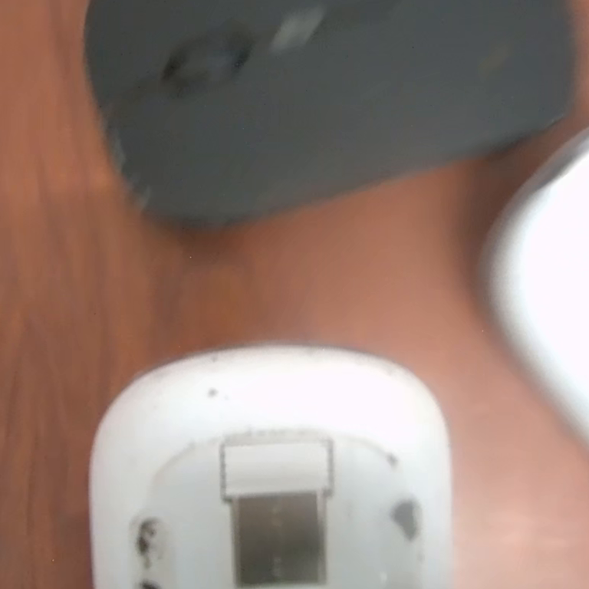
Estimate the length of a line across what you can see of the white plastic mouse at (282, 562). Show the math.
Real span ~ 4.4 cm
Edge pixels: (93, 562), (450, 562)
Apparent span = 450 - 93 = 357 px
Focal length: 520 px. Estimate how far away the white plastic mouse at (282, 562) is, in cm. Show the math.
Depth = focal length * real span / apparent span = 520 * 4.4 / 357 = 6.4 cm
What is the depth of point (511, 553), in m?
0.134
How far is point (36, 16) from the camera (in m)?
0.115
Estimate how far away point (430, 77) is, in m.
0.100
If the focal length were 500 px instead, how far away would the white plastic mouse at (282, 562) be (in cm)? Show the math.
Depth = focal length * real span / apparent span = 500 * 4.4 / 357 = 6.2 cm
